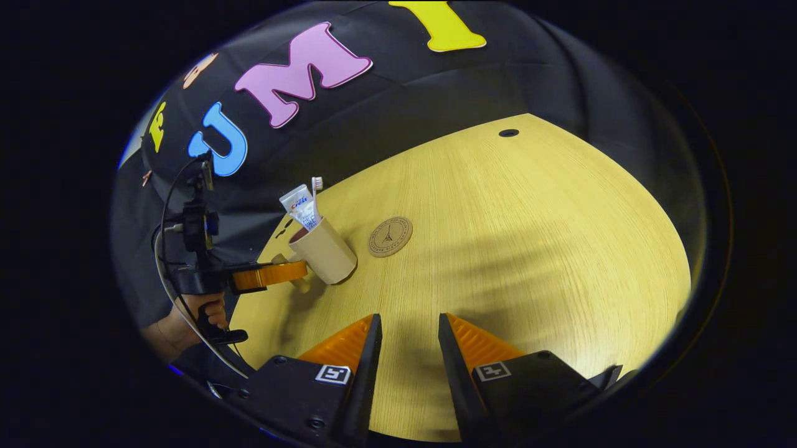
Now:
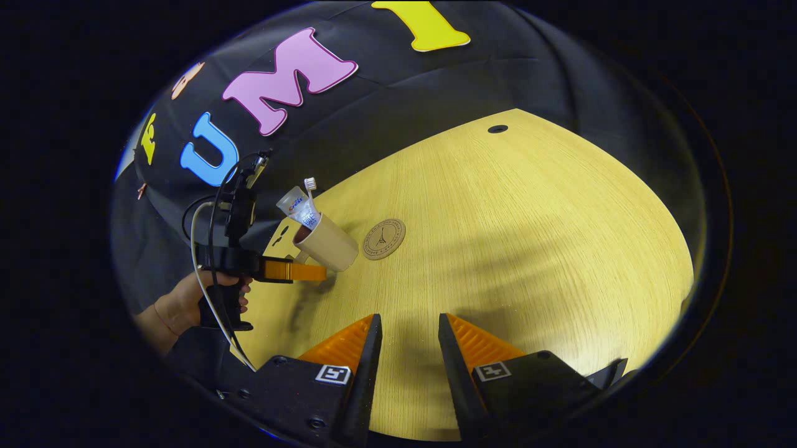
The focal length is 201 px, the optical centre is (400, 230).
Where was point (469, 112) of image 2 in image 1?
[481, 115]
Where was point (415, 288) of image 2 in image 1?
[419, 287]
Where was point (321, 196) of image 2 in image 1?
[327, 191]
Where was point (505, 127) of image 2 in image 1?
[517, 131]
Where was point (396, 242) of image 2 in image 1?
[403, 240]
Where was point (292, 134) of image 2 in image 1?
[302, 128]
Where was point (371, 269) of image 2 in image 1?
[376, 266]
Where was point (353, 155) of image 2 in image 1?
[363, 152]
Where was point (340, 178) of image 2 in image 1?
[348, 173]
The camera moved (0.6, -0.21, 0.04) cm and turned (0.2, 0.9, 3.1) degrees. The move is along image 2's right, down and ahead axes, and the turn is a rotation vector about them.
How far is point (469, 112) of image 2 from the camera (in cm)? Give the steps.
Match in image 1: (481, 115)
Lens distortion: too large to triangulate
Depth ≈ 47.7 cm
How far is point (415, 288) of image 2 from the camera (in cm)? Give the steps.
Match in image 1: (419, 287)
Lens distortion: too large to triangulate
Depth ≈ 23.9 cm
